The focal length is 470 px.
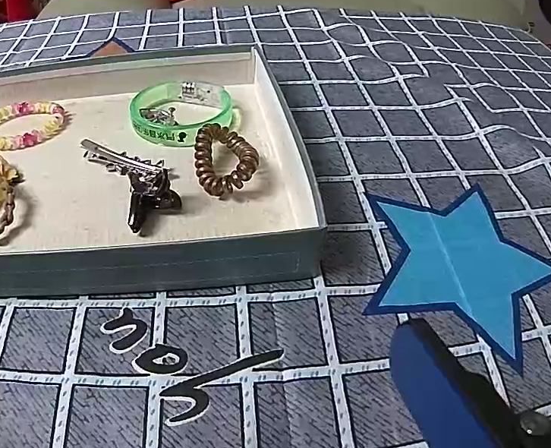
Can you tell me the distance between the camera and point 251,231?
0.255m

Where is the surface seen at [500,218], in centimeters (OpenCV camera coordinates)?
(14.6, -0.1, 27.6)

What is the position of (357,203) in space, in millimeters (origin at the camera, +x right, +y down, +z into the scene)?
(49, -12, 279)

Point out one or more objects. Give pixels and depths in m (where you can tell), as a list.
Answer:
- grey-blue tray (67, 266): 0.199 m
- brown coil hair tie (227, 159)
- silver hair clip (121, 159): 0.279 m
- green bangle (185, 110)
- pink-yellow bead bracelet (22, 121)

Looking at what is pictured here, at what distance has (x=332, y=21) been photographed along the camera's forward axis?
1.610 ft

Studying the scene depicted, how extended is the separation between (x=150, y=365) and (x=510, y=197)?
0.250 metres

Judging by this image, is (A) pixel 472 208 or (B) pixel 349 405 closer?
(B) pixel 349 405

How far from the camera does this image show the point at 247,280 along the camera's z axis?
0.745 ft

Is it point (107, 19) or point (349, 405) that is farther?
point (107, 19)

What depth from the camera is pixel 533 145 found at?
0.324 m

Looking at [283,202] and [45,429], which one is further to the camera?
[283,202]

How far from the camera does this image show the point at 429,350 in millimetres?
90

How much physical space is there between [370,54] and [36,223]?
34.8 centimetres

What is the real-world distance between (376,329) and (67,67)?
0.988 feet

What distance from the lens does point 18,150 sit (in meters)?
0.294

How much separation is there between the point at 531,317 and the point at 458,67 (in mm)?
293

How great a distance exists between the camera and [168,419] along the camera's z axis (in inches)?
6.95

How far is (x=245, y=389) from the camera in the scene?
7.46 inches
